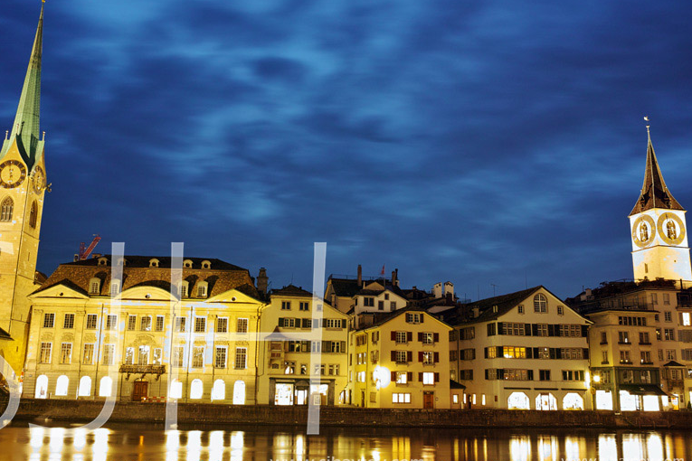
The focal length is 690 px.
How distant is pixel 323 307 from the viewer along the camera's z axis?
7917 cm

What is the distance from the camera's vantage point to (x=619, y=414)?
235 ft

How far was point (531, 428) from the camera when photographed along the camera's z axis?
67.9 metres

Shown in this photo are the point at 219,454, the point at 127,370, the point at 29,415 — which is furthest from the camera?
the point at 127,370

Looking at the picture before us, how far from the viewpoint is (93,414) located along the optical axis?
6211 centimetres

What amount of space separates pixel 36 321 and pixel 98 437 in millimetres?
34165

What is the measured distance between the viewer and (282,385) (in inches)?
3023

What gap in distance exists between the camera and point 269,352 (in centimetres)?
7641

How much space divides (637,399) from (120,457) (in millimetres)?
64070

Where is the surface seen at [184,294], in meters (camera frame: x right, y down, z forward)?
(-18.18, 7.22, 76.96)

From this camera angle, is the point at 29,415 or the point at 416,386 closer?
the point at 29,415

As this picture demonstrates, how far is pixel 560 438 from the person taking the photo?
5528cm

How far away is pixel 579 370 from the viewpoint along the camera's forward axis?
7982 cm

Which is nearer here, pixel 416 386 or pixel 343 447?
pixel 343 447

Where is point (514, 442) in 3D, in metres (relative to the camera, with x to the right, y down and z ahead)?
(12.36, 15.62, 50.81)

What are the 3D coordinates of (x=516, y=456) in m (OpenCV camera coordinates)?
(10.00, 13.23, 40.46)

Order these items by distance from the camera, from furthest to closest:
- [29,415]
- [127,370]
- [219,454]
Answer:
[127,370] → [29,415] → [219,454]

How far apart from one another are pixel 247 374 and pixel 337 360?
10808 millimetres

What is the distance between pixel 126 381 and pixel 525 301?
45379 millimetres

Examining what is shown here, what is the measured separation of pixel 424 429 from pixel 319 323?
64.7ft

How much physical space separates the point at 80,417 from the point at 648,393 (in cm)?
6071

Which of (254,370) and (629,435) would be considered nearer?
(629,435)

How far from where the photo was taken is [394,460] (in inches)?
1439
